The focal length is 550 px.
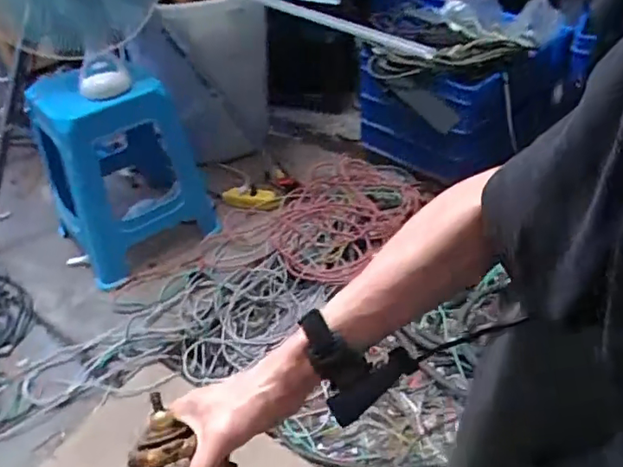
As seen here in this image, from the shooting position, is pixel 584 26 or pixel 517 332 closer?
pixel 517 332

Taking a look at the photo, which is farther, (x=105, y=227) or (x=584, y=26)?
(x=584, y=26)

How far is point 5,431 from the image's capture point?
1.163 meters

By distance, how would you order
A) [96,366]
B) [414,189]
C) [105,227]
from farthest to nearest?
[414,189]
[105,227]
[96,366]

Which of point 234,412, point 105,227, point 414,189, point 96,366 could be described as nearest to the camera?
point 234,412

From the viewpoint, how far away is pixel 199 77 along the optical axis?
1.750 metres

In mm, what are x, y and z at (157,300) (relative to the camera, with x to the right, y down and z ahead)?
(-411, 178, 1448)

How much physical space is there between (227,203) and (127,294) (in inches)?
16.90

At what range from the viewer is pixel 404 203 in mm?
1664

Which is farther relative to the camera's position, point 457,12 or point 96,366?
point 457,12

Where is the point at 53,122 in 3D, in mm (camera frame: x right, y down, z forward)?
(-637, -274, 1331)

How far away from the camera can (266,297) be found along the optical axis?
1.449 metres

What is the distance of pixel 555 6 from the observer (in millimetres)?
1646

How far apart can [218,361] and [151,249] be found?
0.392 m

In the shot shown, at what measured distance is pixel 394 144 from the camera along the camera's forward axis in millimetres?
1990

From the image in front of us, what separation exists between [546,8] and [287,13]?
78.2 cm

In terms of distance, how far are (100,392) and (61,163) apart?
1.947 feet

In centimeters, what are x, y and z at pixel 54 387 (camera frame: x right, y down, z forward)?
(-58.5, 35.0, 123.7)

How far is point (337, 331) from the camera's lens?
47.7cm

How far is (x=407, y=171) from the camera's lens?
1864 millimetres

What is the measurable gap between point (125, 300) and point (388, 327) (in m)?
1.100

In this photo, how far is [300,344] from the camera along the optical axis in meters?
0.472

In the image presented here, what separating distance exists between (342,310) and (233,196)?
4.148 ft
